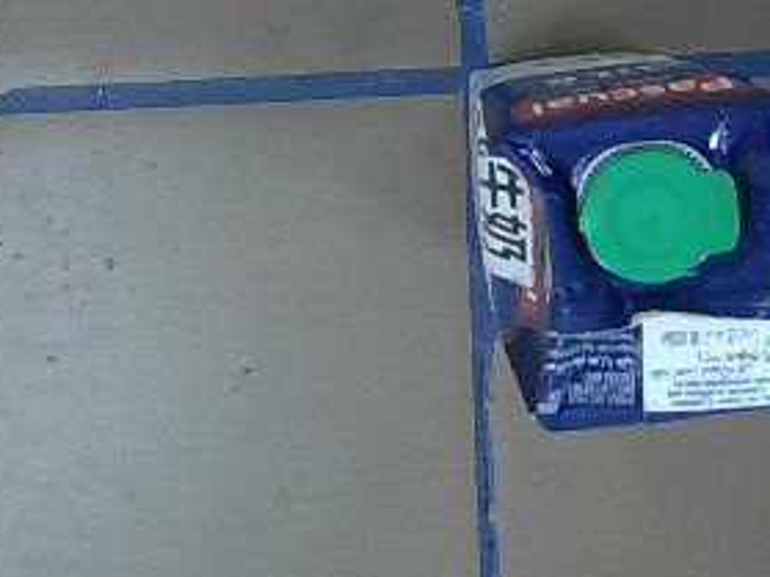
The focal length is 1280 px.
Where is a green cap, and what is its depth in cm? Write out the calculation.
Position in the image: (655, 211)
Opposite edges: (580, 213), (738, 213)
Size in the image = 738 - 580 = 158 px
Physical size ≈ 3.6 cm
Depth = focal length × physical size / size in the image = 1280 × 3.6 / 158 = 29.2 cm
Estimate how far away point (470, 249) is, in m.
0.494
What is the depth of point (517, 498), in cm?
50.9
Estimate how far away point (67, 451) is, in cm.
50.7
